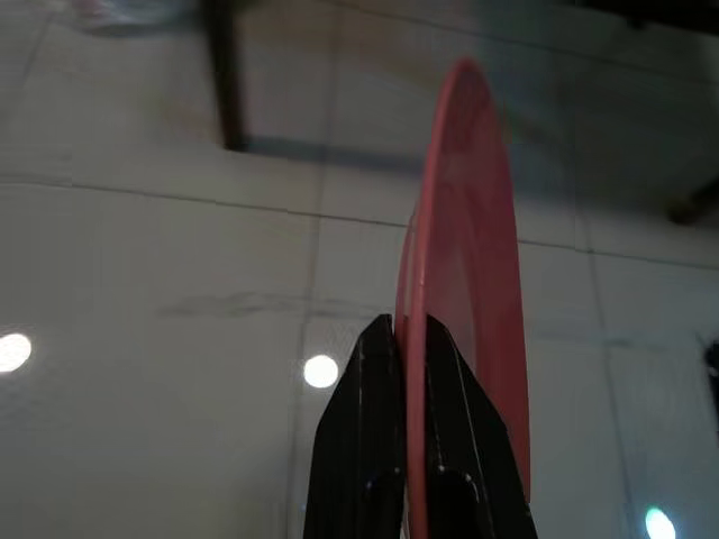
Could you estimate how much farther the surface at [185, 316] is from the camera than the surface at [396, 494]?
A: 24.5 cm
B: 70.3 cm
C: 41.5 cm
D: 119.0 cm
B

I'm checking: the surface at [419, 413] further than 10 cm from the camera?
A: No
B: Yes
A

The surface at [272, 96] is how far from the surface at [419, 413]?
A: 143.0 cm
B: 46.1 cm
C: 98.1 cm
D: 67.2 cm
C

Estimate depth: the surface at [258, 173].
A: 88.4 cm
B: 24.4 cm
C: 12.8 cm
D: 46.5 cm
A

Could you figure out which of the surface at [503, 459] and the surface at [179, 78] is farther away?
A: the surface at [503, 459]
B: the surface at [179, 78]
B

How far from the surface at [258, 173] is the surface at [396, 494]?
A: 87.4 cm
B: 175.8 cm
A

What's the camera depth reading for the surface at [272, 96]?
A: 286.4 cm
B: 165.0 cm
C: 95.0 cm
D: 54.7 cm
C

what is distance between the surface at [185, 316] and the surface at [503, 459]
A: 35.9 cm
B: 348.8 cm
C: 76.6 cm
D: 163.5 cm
C

